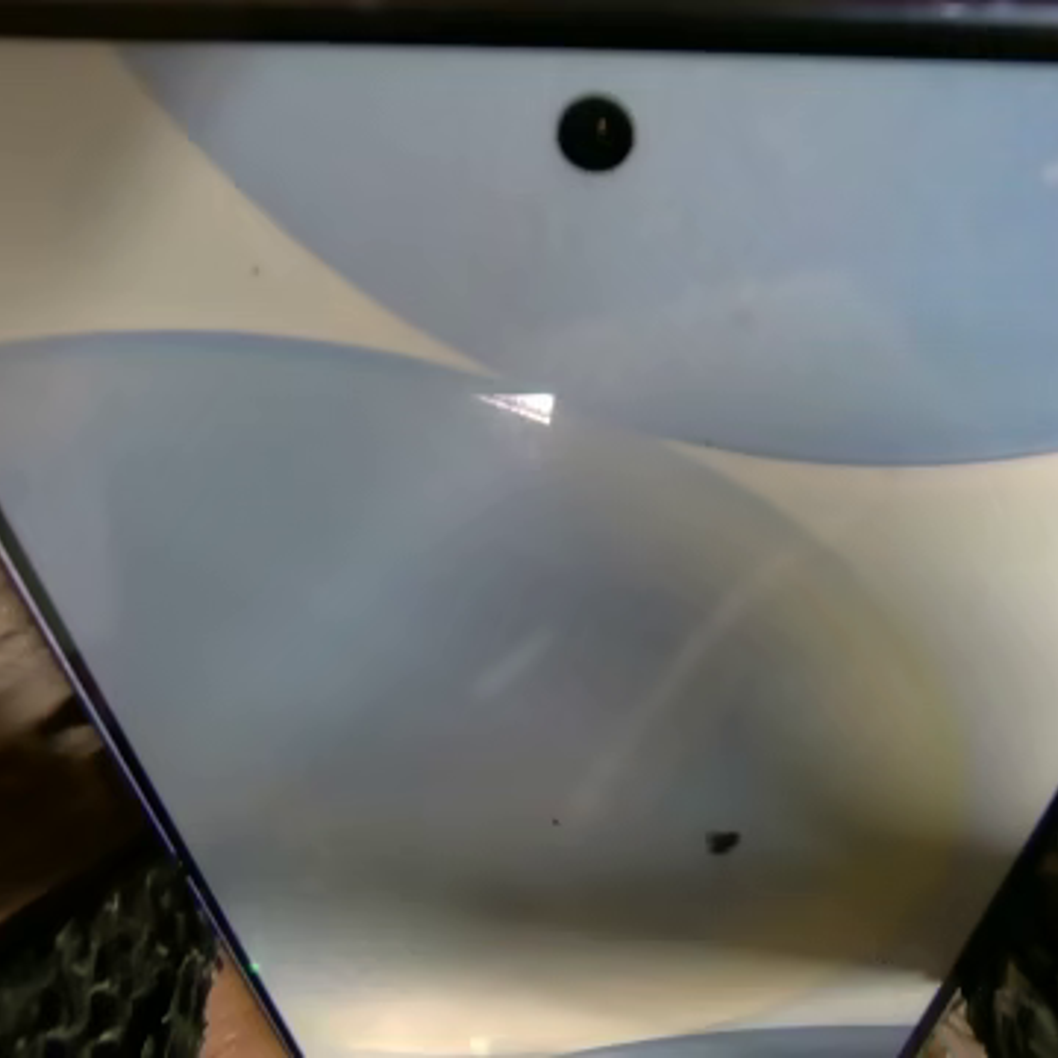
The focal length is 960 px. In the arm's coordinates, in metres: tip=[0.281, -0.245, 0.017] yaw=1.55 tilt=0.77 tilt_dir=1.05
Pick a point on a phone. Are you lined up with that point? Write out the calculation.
Phone: at (621, 409)
Going straight down, the gripper lands at: (603, 870)
Offset right in the picture ≈ 0.001 m
Offset up in the picture ≈ 0.058 m
Picture right, in the arm's axes = (cos(yaw), sin(yaw)) = (cos(1.55), sin(1.55)) = (0.021, 1.000)
Picture up, in the arm's axes = (-sin(yaw), cos(yaw)) = (-1.000, 0.021)
Move = offset right * picture right + offset up * picture up = 0.001 * (0.021, 1.000) + 0.058 * (-1.000, 0.021) = (-0.058, 0.002) m
Target = tip + move = (0.281, -0.245) + (-0.058, 0.002) = (0.223, -0.243) m
Distance to move = sqrt((-0.058)^2 + 0.002^2) = 0.058 m
Lined up (within 0.02 m)? 0.058 >= 0.02, so no
